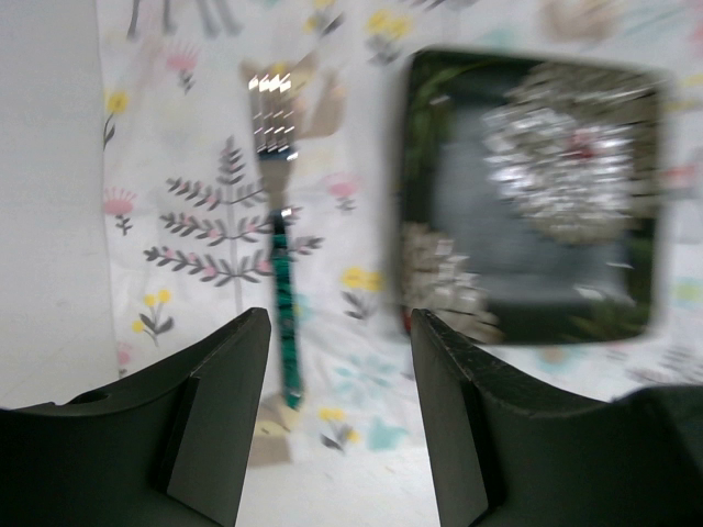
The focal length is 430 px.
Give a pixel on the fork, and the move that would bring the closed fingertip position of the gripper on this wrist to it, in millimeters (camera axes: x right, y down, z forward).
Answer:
[276, 220], offset (-46, -49, 133)

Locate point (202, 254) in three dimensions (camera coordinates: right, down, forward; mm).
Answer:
(-98, -10, 276)

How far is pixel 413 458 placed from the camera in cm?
30.4

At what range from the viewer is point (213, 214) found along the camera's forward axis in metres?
0.276

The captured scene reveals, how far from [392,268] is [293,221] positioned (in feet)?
0.242

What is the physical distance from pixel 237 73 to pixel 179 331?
6.75 inches

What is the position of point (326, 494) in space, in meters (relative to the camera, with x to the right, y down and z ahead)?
(-0.019, 0.156, 0.296)

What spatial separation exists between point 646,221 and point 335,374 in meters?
0.246

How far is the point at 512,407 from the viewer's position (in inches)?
2.46

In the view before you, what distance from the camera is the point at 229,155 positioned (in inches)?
10.94

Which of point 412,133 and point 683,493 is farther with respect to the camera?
point 412,133

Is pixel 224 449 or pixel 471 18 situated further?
pixel 471 18

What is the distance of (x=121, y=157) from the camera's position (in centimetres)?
26.9

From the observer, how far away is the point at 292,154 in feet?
0.929

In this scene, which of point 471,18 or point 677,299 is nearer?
point 471,18

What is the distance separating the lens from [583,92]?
0.974 feet

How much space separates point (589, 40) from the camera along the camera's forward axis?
0.309 m

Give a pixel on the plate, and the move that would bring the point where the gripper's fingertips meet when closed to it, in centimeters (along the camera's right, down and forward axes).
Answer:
(538, 198), offset (13.8, -6.7, 15.7)

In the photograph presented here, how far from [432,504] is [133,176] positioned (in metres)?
0.303
